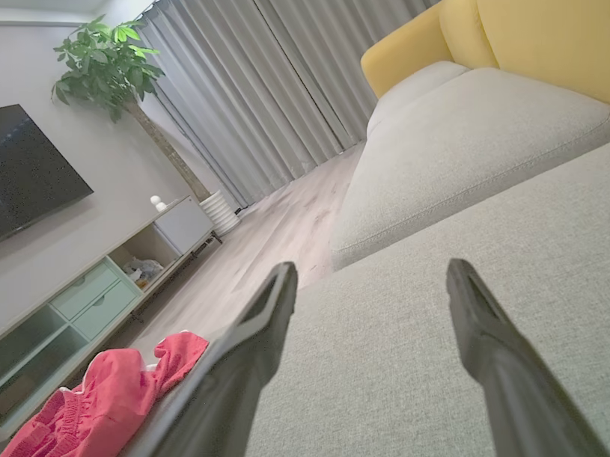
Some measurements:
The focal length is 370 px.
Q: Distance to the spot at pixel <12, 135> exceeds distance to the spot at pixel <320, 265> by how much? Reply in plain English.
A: It's 0.98 meters farther away.
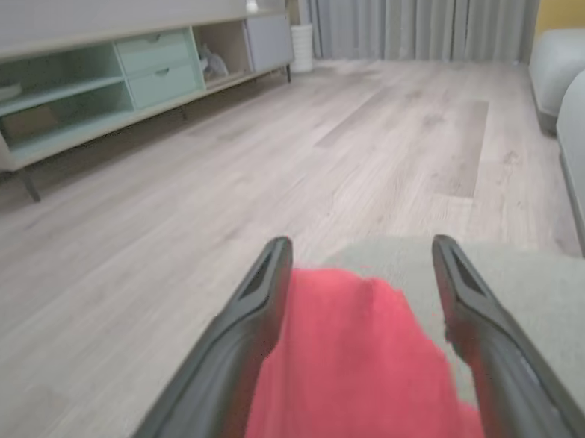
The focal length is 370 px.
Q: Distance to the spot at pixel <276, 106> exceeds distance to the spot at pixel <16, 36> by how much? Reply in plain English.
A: It's 0.63 meters farther away.
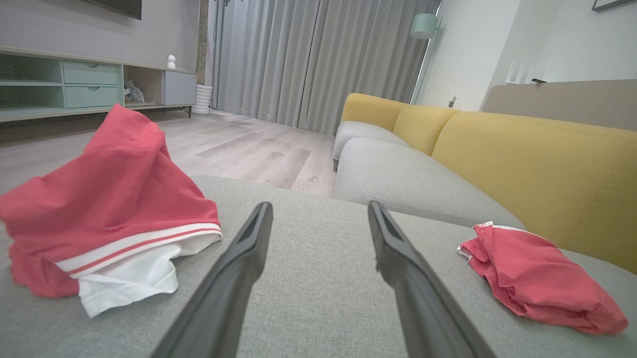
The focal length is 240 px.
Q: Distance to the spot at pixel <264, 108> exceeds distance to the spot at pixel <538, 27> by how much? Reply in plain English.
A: It's 2.16 meters farther away.
